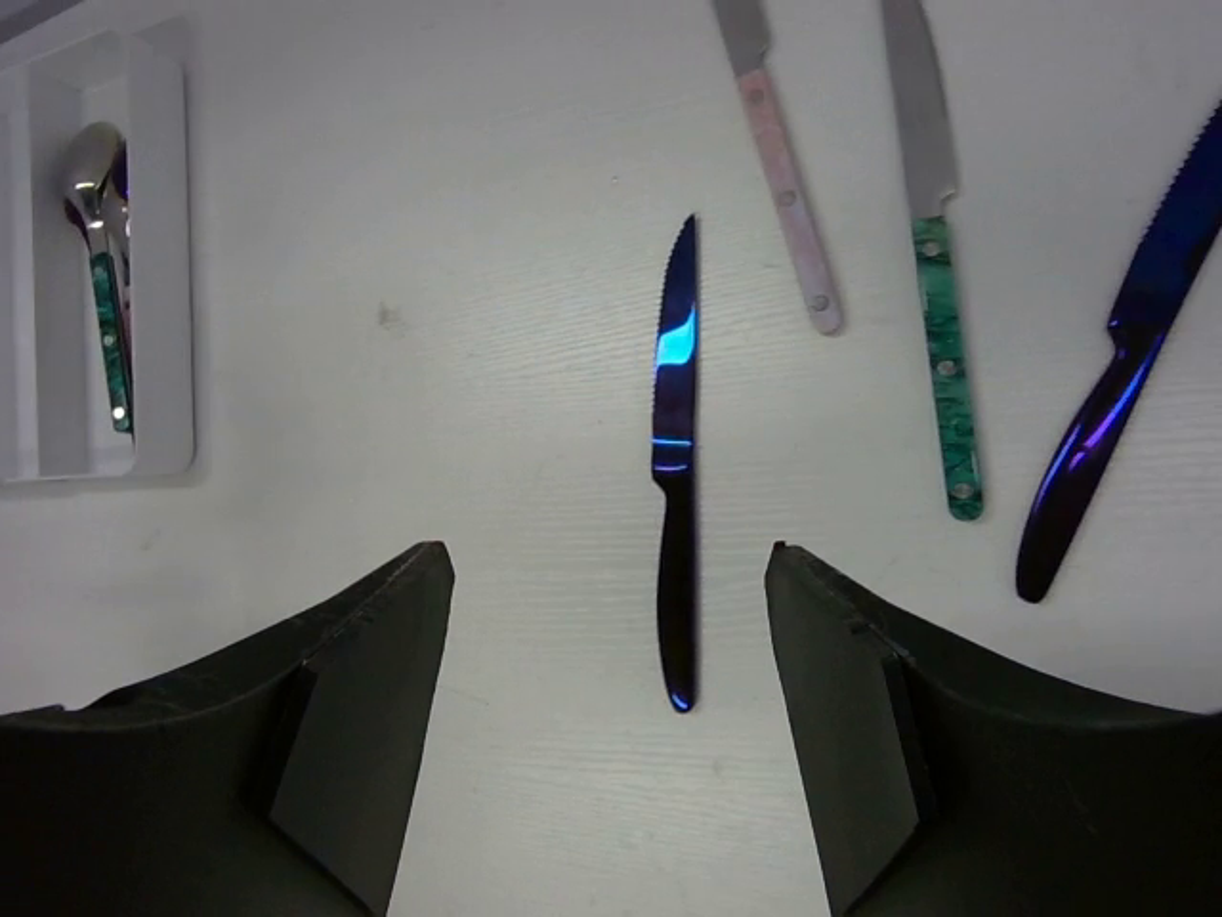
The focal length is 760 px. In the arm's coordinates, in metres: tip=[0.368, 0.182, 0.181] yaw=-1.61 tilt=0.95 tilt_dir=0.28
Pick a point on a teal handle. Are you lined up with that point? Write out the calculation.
Teal handle: pixel (936, 268)
Where the gripper would land, going straight down: (787, 514)
Error right in the image ≈ 0.059 m
Error up in the image ≈ 0.093 m
Image right, in the arm's axes = (cos(yaw), sin(yaw)) = (cos(-1.61), sin(-1.61)) = (-0.039, -0.999)
Image up, in the arm's axes = (-sin(yaw), cos(yaw)) = (0.999, -0.039)
Move = error right × image right + error up × image up = 0.059 × (-0.039, -0.999) + 0.093 × (0.999, -0.039) = (0.091, -0.063) m
New position = tip + move = (0.368, 0.182) + (0.091, -0.063) = (0.459, 0.119) m
Distance to move = √(0.091² + (-0.063)²) = 0.111 m
Lined up (within 0.02 m)? 0.111 ≥ 0.02, so no
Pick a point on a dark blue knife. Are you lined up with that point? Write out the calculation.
Dark blue knife: pixel (676, 362)
Where the gripper would land, going straight down: (787, 514)
Error right in the image ≈ -0.046 m
Error up in the image ≈ 0.066 m
Image right, in the arm's axes = (cos(yaw), sin(yaw)) = (cos(-1.61), sin(-1.61)) = (-0.039, -0.999)
Image up, in the arm's axes = (-sin(yaw), cos(yaw)) = (0.999, -0.039)
Move = error right × image right + error up × image up = -0.046 × (-0.039, -0.999) + 0.066 × (0.999, -0.039) = (0.068, 0.043) m
New position = tip + move = (0.368, 0.182) + (0.068, 0.043) = (0.436, 0.225) m
Distance to move = √(0.068² + 0.043²) = 0.080 m
Lined up (within 0.02 m)? 0.080 ≥ 0.02, so no
